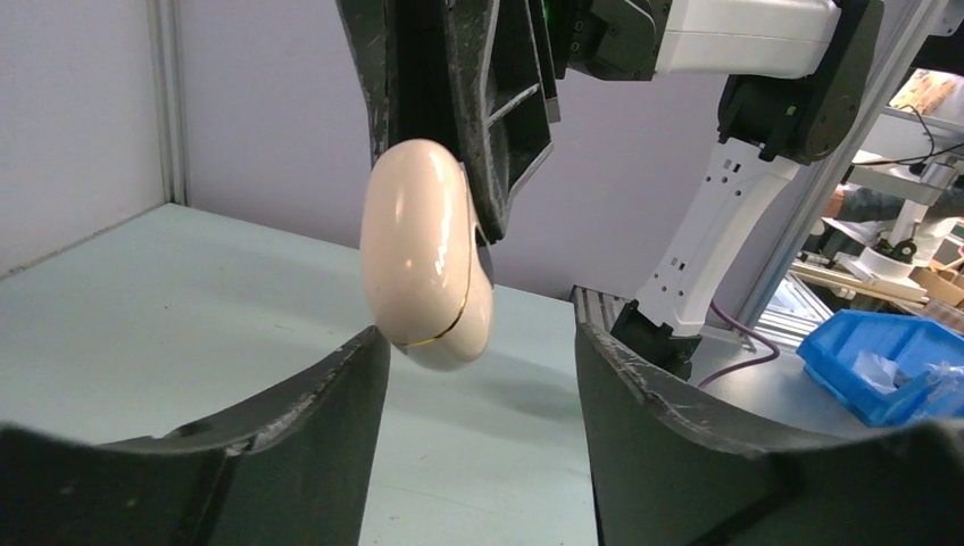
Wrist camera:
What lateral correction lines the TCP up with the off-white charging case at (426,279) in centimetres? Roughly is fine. left 1
